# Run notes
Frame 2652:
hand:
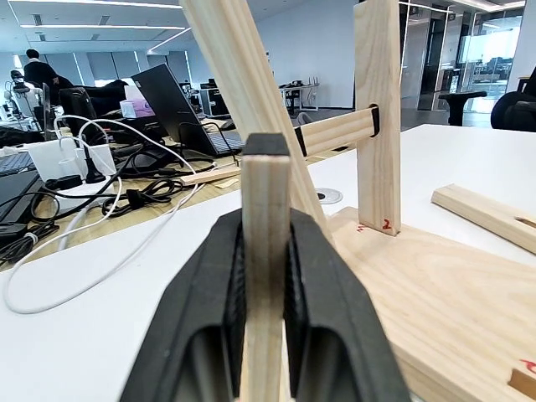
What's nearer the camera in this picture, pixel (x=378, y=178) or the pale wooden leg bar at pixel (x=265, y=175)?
The pale wooden leg bar at pixel (x=265, y=175).
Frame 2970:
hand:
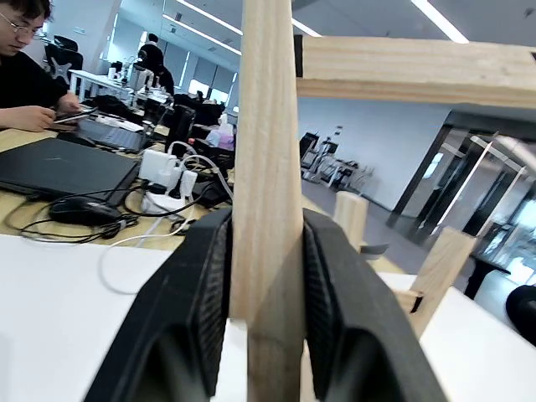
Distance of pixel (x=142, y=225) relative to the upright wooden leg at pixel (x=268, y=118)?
Approximately 50.2 cm.
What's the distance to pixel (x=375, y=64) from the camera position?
Approximately 11.9 cm.
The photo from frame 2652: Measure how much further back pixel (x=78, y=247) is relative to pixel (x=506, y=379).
Approximately 20.5 cm.
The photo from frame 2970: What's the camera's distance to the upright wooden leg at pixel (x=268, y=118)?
Approximately 8.7 cm.
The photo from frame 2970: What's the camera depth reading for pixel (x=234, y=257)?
Approximately 7.5 cm.
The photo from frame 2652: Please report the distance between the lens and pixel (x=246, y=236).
Approximately 7.4 cm.
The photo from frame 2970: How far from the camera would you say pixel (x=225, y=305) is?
Approximately 7.1 cm.
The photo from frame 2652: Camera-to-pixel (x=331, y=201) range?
Approximately 39.7 cm.
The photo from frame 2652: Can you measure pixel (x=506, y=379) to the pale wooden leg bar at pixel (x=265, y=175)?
Approximately 16.8 cm.
